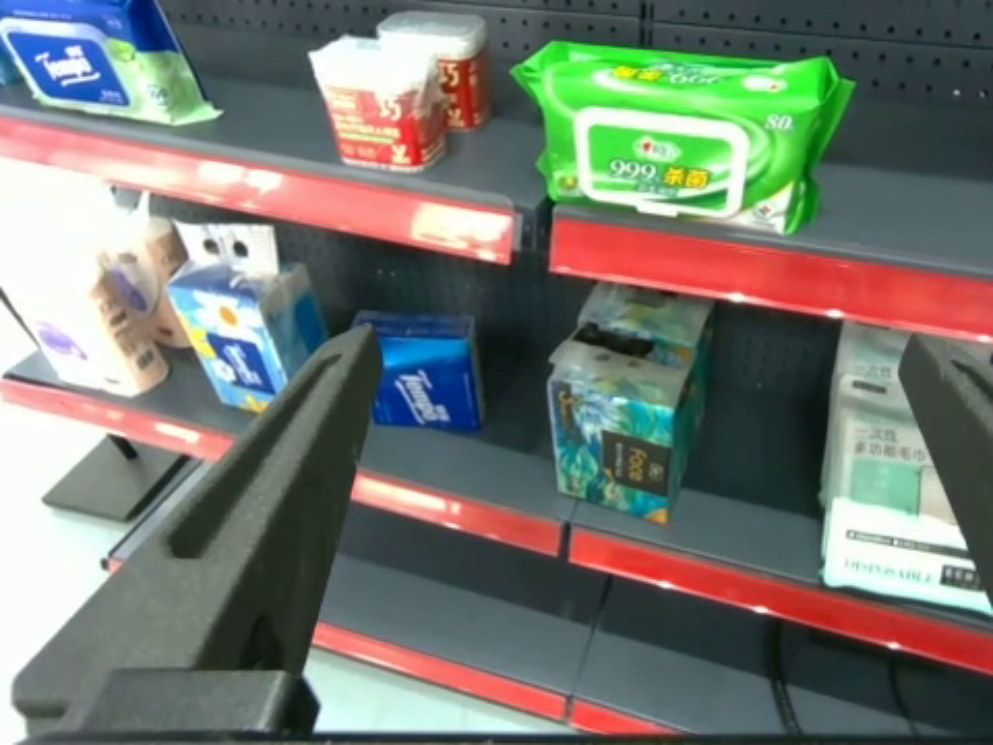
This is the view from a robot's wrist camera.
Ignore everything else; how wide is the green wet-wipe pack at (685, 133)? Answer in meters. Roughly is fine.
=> 0.10 m
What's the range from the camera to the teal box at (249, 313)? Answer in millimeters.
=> 729 mm
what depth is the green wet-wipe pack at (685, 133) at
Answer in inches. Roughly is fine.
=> 17 in
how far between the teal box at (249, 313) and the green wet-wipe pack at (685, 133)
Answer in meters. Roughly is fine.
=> 0.53 m
